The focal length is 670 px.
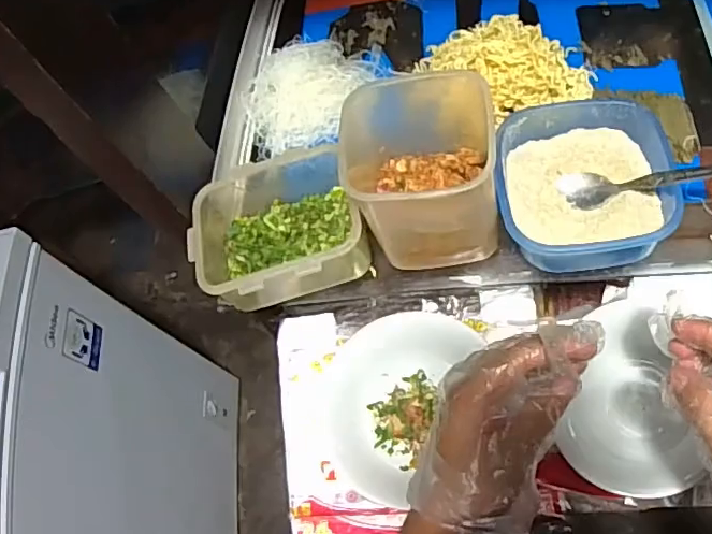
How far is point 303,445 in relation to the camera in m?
0.572

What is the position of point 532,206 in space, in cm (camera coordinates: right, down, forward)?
(12.1, -4.3, 44.9)

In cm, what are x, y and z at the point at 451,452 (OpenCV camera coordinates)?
(5.3, 10.5, 36.4)

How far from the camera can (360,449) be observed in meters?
0.554

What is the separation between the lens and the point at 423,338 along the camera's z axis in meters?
0.572

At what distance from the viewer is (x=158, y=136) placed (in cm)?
46.2

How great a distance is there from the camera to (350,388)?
57.4 cm

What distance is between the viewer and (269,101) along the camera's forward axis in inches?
21.77

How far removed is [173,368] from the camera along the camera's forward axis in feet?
4.296

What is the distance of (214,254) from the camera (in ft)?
1.633

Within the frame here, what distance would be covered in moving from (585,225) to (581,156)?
0.197ft

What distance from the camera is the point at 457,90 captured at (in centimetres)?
50.5

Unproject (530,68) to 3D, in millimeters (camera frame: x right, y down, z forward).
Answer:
(125, -154, 479)
